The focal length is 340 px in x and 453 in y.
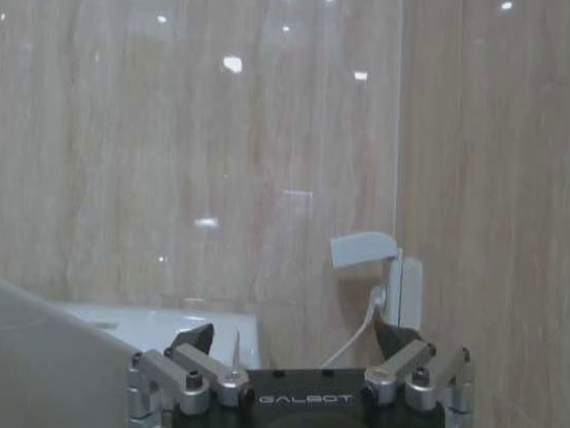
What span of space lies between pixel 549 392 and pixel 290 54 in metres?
0.58

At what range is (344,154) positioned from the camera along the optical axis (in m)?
0.66

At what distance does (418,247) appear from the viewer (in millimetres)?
595

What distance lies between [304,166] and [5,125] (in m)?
0.60

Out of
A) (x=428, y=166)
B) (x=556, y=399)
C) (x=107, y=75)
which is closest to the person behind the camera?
(x=556, y=399)

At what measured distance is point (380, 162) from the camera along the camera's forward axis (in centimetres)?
65.3

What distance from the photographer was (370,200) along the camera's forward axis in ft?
2.11

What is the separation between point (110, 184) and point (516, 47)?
666mm

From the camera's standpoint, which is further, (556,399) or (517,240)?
(517,240)

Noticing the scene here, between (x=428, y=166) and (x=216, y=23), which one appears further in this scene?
(x=216, y=23)

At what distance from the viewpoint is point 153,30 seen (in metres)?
0.69

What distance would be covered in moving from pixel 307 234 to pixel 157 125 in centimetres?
34.0

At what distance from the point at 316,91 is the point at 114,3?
44.4 cm

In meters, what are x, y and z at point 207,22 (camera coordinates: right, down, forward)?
(-0.160, -0.295, 0.697)

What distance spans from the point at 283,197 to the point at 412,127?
0.27 m

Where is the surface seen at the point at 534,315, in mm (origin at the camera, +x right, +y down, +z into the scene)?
(233, 71, 310)

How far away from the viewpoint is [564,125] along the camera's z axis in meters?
0.29

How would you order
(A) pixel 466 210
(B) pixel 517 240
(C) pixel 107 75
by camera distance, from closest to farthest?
1. (B) pixel 517 240
2. (A) pixel 466 210
3. (C) pixel 107 75

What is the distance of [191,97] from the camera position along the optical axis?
0.68 m

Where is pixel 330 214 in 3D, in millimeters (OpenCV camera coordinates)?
(86, 0, 643)

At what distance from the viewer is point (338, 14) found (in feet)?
2.28

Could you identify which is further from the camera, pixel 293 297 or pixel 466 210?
pixel 293 297

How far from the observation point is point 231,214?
646mm
